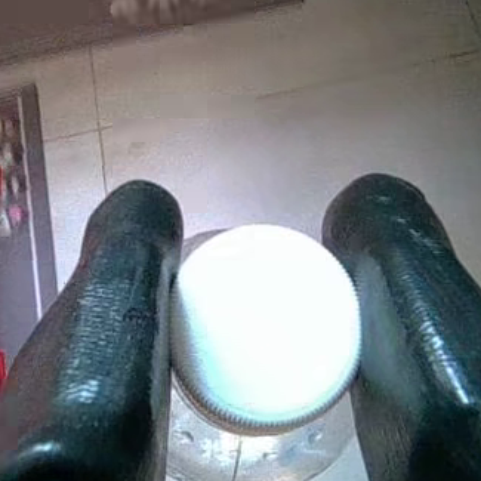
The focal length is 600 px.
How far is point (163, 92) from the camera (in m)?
0.910
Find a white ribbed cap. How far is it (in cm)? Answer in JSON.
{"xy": [264, 311], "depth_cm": 8.0}
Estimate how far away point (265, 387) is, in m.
0.076
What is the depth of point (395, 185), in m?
0.096
